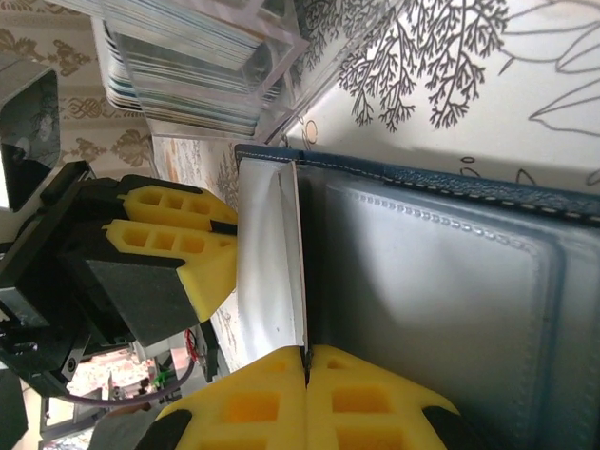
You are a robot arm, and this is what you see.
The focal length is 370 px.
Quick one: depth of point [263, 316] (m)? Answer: Approx. 0.149 m
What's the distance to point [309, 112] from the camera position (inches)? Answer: Approx. 4.6 in
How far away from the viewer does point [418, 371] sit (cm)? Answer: Approx. 8.4 cm
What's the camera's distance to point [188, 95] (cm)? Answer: Approx. 10.4 cm
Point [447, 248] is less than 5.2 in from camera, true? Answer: Yes
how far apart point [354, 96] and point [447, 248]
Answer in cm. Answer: Approx. 4.7 cm
